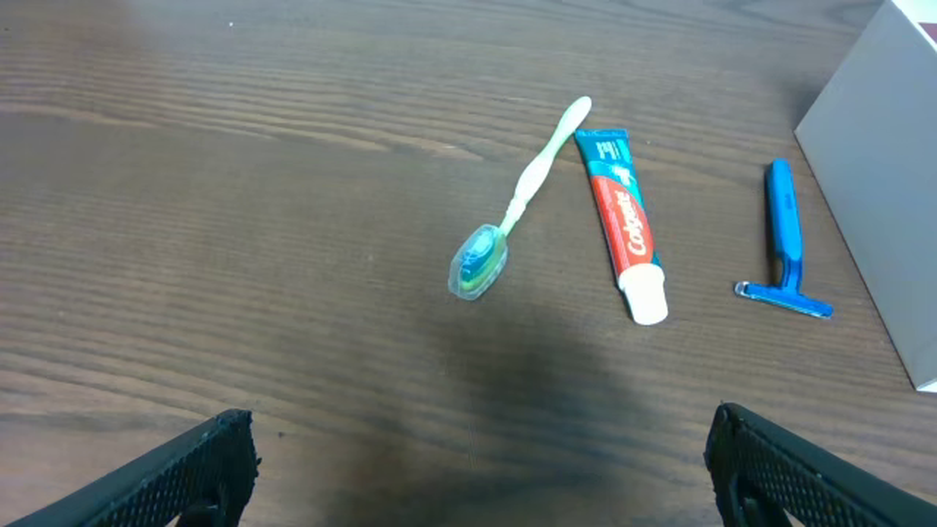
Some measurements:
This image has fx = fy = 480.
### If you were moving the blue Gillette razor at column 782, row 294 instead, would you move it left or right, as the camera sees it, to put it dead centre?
Left.

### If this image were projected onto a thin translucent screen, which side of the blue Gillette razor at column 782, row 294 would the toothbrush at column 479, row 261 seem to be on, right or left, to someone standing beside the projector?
Left.

